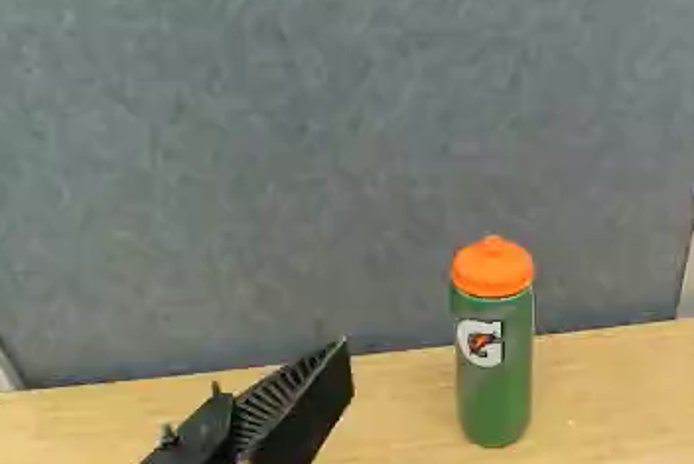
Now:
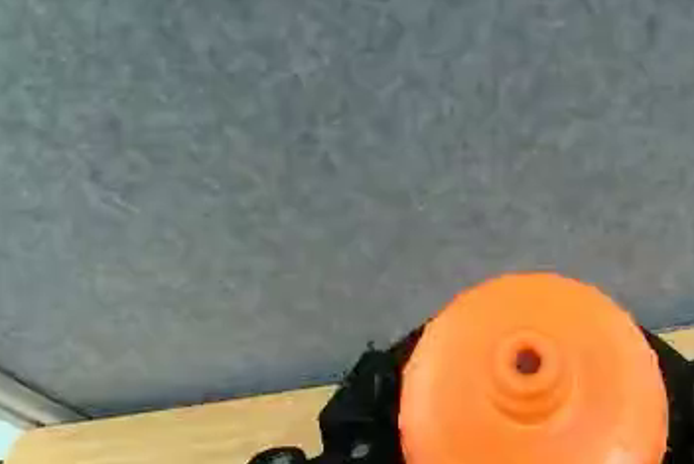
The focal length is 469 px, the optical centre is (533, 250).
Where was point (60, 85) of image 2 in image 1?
[161, 77]
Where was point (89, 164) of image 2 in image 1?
[156, 133]
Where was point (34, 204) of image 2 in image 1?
[103, 160]
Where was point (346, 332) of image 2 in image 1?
[296, 314]
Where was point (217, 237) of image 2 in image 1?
[221, 204]
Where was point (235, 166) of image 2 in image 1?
[251, 146]
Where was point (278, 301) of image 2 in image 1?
[250, 271]
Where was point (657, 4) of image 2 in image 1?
[517, 68]
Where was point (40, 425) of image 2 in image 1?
out of view
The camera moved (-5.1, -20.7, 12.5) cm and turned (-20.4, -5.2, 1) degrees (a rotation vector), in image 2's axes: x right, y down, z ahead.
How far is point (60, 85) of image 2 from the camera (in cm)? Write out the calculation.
Match in image 1: (161, 77)
Lens distortion: too large to triangulate
Depth by eye ≈ 24.8 cm
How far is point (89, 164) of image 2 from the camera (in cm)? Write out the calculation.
Match in image 1: (156, 133)
Lens distortion: small
Without the rotation = (156, 133) rotated by (20.4, 5.2, -1) degrees = (165, -46)
Parallax in y = -46 - 164 = -210 px
Pixels from centre = -46 - 250 = -296 px
Depth = (focal length * move down - pixels from centre * move ahead) / parallax = (469 * (-20.7) - (-296) * 12.5) / (-210) = (-9708.3 - (-3700)) / (-210) = -6008.3 / (-210) = 28.6 cm
